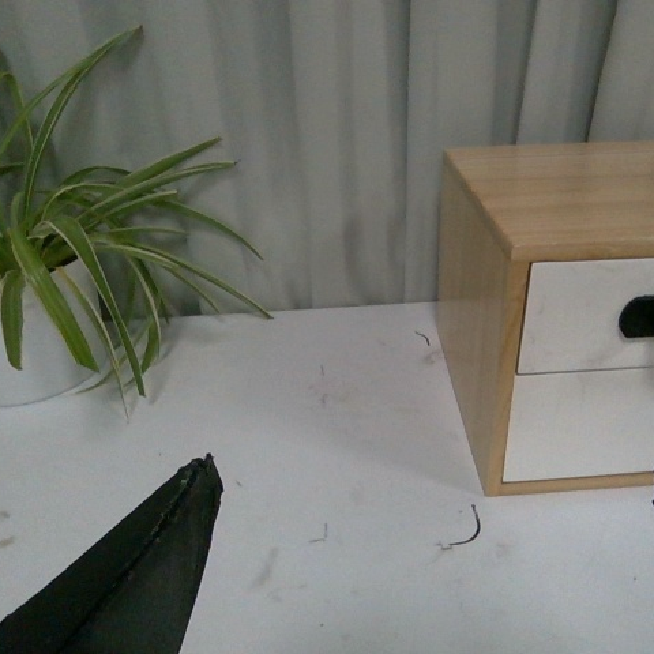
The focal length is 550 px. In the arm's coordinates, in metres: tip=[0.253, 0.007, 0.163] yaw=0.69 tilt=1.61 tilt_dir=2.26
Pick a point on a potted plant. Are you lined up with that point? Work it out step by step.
Potted plant: at (18, 307)
Spot straight below the gripper: below the image
Offset right in the image ≈ -0.262 m
Offset up in the image ≈ 0.278 m
Image right, in the arm's axes = (cos(yaw), sin(yaw)) = (cos(0.69), sin(0.69)) = (0.771, 0.637)
Image up, in the arm's axes = (-sin(yaw), cos(yaw)) = (-0.637, 0.771)
Move = offset right × image right + offset up × image up = -0.262 × (0.771, 0.637) + 0.278 × (-0.637, 0.771) = (-0.379, 0.047) m
Goal = tip + move = (0.253, 0.007) + (-0.379, 0.047) = (-0.126, 0.054) m
Distance to move = √((-0.379)² + 0.047²) = 0.382 m
Lined up (within 0.02 m)? 0.382 ≥ 0.02, so no
